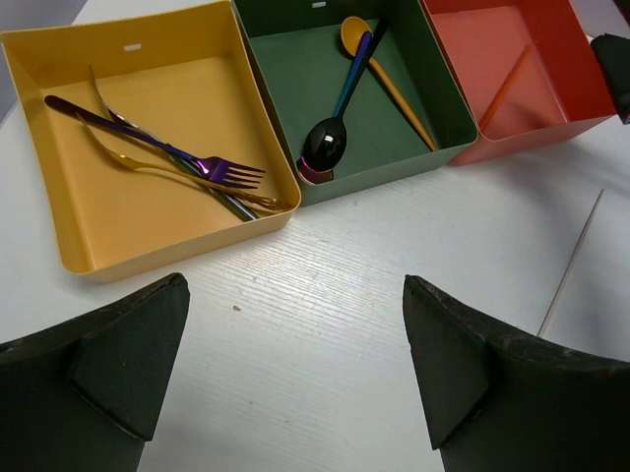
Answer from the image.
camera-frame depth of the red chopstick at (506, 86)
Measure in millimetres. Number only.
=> 454
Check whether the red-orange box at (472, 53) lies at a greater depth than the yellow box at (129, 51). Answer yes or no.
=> yes
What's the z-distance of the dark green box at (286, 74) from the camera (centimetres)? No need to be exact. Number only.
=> 40
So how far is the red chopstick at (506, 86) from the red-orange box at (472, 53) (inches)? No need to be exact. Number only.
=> 2
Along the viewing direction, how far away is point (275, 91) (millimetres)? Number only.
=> 395
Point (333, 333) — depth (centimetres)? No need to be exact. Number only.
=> 35
